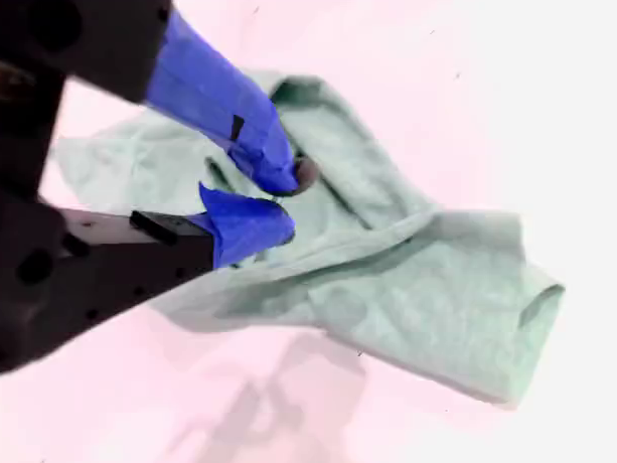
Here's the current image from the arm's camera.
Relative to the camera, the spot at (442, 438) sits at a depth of seventeen centimetres.
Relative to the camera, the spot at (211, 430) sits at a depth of twenty-three centimetres.
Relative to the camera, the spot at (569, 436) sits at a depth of fifteen centimetres.
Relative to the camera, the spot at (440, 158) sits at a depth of twenty-one centimetres.
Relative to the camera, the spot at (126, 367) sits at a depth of twenty-seven centimetres.
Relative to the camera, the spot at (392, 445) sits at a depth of eighteen centimetres.
